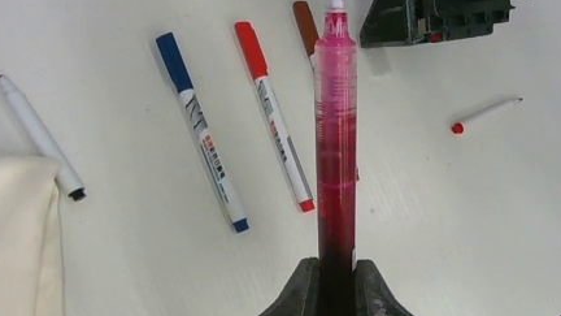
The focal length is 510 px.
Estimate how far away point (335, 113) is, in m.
0.113
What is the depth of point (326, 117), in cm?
11.4
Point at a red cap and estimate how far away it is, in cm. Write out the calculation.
Position in the image: (249, 44)
Edges: (241, 22), (261, 76)
Span in pixels = √((261 − 241)² + (76 − 22)²) = 58 px
Real span ≈ 4.0 cm
Depth = focal length × real span ÷ span in pixels = 510 × 4.0 ÷ 58 = 35.2 cm
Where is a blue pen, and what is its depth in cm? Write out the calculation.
Position in the image: (169, 48)
Edges: (162, 35), (242, 231)
Span in pixels = √((242 − 162)² + (231 − 35)²) = 212 px
Real span ≈ 13.7 cm
Depth = focal length × real span ÷ span in pixels = 510 × 13.7 ÷ 212 = 33.0 cm
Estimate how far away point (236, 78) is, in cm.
35.4
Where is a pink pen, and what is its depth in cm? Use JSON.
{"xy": [335, 77], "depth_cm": 11.0}
